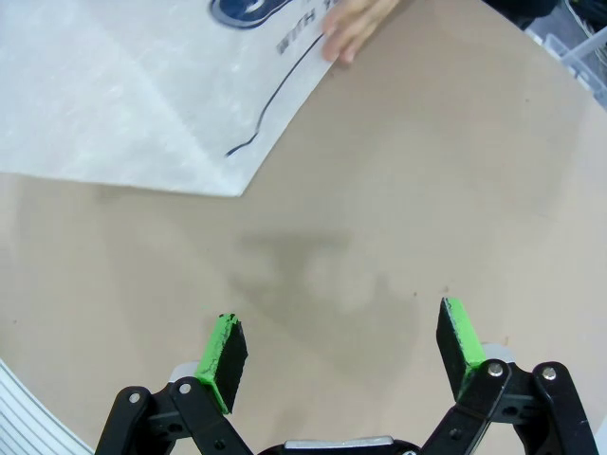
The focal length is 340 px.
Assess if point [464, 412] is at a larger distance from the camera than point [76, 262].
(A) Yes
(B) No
(B) No
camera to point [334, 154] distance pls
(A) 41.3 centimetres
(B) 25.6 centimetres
(B) 25.6 centimetres
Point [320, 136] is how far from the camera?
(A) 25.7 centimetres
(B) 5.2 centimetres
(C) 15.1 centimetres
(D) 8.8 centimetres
(A) 25.7 centimetres
